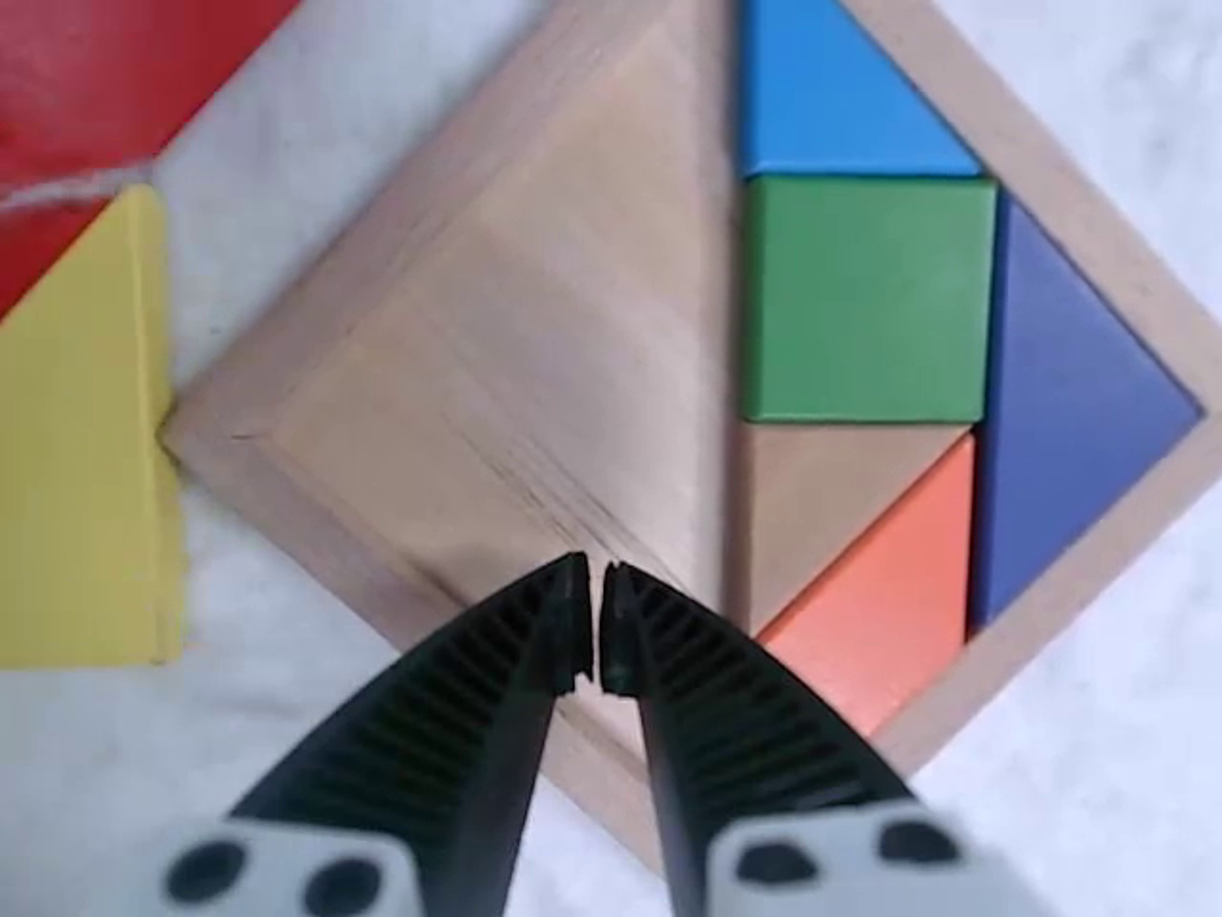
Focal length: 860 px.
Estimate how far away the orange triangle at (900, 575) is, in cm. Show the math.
Actual size ≈ 2.4 cm
Endpoints: (863, 535), (963, 643)
Apparent size = sqrt((963 - 863)^2 + (643 - 535)^2) = 147 px
Depth = focal length * actual size / apparent size = 860 * 2.4 / 147 = 14.0 cm
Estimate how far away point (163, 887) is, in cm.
6.7
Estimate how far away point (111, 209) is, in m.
0.121
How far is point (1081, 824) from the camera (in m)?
0.149
